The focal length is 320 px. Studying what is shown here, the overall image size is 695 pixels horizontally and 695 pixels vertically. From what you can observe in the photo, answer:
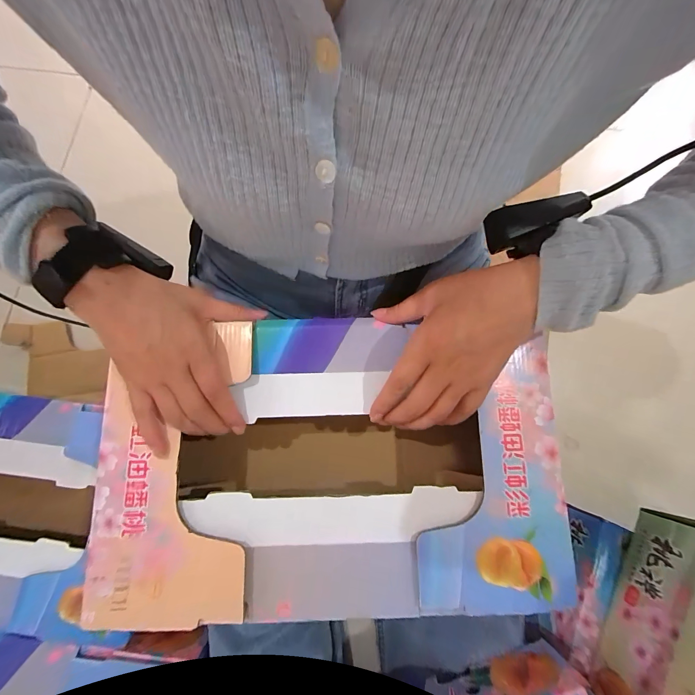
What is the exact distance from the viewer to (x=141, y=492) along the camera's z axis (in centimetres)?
26.5

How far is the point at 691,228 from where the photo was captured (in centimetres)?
18.8

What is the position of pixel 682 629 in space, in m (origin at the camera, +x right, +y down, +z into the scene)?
(0.309, 0.259, 0.292)

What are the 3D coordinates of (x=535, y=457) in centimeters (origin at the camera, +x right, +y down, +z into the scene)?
(16.1, 9.4, 27.1)

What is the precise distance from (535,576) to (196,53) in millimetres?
392

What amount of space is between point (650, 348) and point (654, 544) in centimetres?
36.7

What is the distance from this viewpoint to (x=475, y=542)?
0.846 feet

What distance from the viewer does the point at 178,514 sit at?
0.855 ft

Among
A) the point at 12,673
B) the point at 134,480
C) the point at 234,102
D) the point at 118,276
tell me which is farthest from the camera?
the point at 12,673

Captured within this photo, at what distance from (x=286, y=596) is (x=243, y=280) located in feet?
0.992

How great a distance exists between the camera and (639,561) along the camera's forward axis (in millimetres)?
370

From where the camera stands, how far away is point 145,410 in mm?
264

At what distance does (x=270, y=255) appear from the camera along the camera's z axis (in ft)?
0.899

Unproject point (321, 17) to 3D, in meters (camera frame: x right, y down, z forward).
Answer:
(-0.010, -0.127, 0.122)

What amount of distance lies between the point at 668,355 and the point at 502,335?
558 mm

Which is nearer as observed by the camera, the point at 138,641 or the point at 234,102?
the point at 234,102

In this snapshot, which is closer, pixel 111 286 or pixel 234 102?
pixel 234 102

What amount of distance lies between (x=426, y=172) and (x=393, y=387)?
0.160 metres

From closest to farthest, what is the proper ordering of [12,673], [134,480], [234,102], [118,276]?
[234,102] → [118,276] → [134,480] → [12,673]

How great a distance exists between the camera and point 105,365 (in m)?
0.532

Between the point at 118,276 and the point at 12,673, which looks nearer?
the point at 118,276

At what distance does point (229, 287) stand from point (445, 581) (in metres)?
0.360

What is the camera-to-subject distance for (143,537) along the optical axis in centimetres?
25.7
